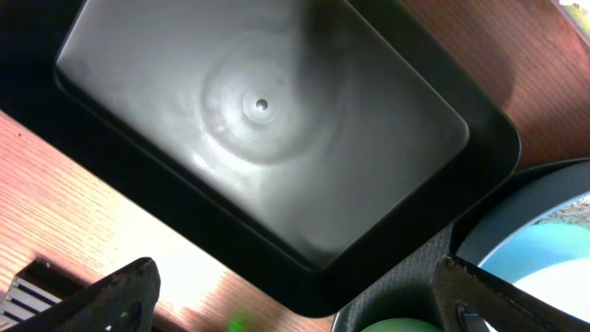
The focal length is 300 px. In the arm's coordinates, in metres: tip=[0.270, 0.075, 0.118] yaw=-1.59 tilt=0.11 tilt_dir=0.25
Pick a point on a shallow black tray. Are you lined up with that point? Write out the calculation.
Shallow black tray: pixel (314, 290)
Going straight down, the gripper lands at: (301, 152)
Offset right in the picture ~ 0.012 m
Offset up in the picture ~ -0.110 m
Picture right, in the arm's axes = (cos(yaw), sin(yaw)) = (cos(-1.59), sin(-1.59)) = (-0.019, -1.000)
Picture up, in the arm's axes = (-sin(yaw), cos(yaw)) = (1.000, -0.019)
Move = offset right * picture right + offset up * picture up = 0.012 * (-0.019, -1.000) + (-0.110) * (1.000, -0.019) = (-0.110, -0.010) m
Goal = tip + move = (0.270, 0.075) + (-0.110, -0.010) = (0.160, 0.065) m
Length of the move = sqrt((-0.110)**2 + (-0.010)**2) = 0.110 m
Lined up (within 0.02 m)? 0.110 >= 0.02, so no
